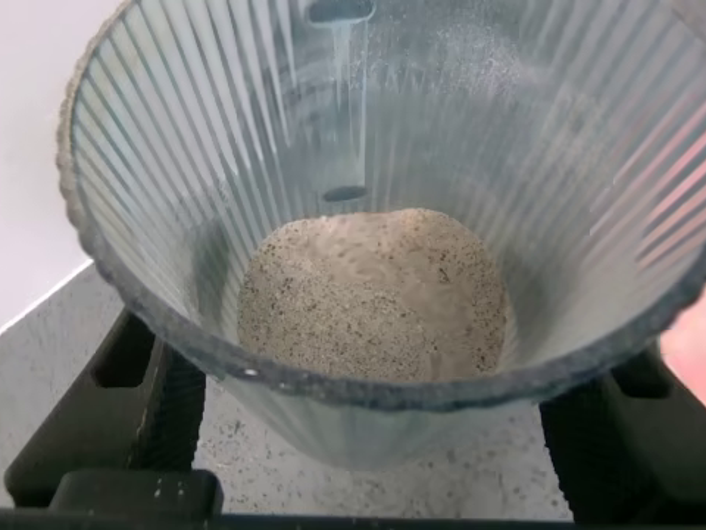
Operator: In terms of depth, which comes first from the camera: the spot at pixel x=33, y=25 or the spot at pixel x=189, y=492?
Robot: spot at pixel x=189, y=492
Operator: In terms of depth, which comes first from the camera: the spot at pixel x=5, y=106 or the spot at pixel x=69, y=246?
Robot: spot at pixel x=5, y=106
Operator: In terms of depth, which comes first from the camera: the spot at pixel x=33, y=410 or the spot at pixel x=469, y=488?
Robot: spot at pixel x=469, y=488
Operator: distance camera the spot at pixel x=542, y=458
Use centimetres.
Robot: 25.1
